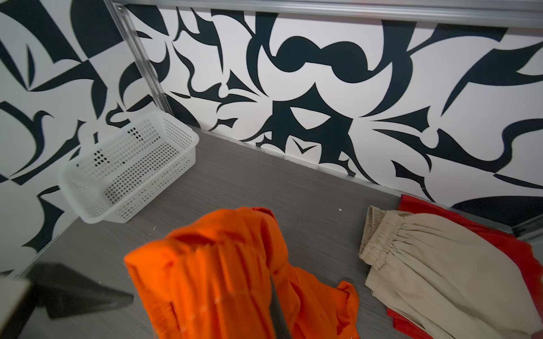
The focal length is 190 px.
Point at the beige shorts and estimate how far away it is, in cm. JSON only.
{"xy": [440, 276], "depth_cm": 35.3}
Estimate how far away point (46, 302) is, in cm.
16.8
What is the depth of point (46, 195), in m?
0.55
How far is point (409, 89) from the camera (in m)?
0.39
